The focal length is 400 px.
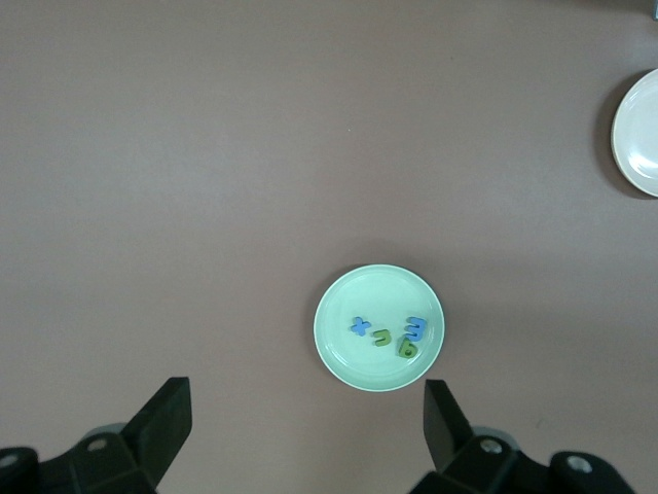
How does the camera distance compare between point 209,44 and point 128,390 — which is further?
point 128,390

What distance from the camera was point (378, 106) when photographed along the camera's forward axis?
601mm

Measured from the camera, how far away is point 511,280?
63.3 centimetres

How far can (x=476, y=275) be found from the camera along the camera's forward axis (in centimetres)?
63.1

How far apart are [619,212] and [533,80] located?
249 millimetres

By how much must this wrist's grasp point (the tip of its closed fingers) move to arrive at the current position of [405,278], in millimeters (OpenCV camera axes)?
(123, -21, 451)

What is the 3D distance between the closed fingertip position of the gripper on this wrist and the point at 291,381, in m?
0.502

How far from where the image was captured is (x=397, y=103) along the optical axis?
1.973 feet

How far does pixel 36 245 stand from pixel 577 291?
0.855m

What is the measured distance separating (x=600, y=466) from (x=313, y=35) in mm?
625

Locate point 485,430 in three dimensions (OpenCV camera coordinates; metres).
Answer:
(0.255, 0.297, 0.656)

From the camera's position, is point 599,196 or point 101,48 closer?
point 101,48

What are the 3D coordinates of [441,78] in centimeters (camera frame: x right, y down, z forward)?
(16.5, -26.1, 59.9)

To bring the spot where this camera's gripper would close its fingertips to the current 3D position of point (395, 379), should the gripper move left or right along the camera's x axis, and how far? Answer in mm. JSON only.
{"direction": "right", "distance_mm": 110}

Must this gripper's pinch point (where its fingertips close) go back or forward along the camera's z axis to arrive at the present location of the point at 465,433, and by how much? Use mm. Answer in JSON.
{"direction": "back", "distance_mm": 49}

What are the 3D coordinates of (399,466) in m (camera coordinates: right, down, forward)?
(0.112, 0.358, 0.659)

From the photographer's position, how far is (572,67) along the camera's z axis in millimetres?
602

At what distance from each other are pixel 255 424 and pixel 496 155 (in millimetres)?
573

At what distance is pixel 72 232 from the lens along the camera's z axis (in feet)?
2.000

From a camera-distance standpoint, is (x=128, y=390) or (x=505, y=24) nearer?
(x=505, y=24)

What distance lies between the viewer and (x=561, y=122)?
2.001 ft

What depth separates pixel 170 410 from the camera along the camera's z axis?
133 millimetres

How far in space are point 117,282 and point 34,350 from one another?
0.175 metres

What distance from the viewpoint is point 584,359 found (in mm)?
648

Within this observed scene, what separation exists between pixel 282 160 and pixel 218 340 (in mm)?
300
